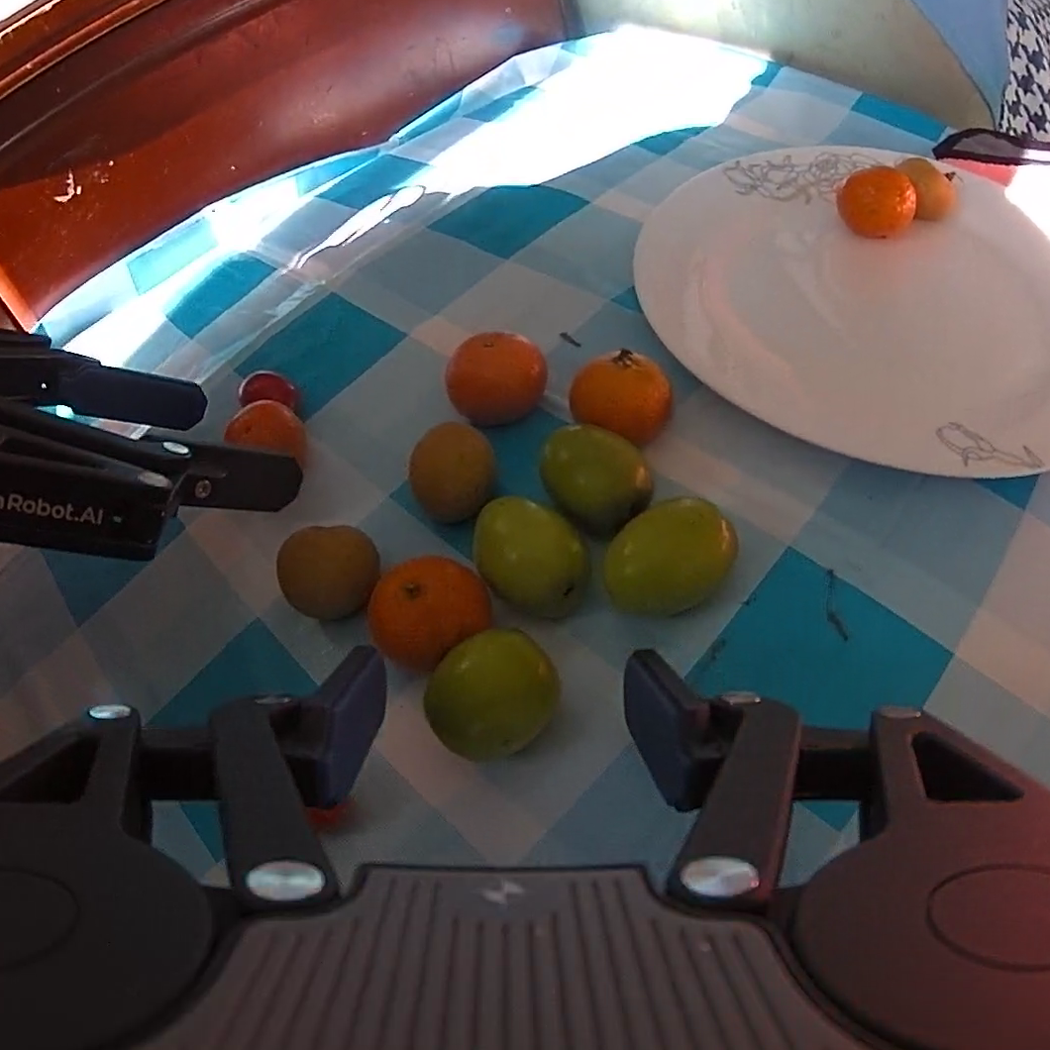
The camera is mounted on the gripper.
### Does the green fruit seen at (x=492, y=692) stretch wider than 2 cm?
Yes

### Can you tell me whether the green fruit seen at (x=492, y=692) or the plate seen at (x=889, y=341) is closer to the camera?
The green fruit

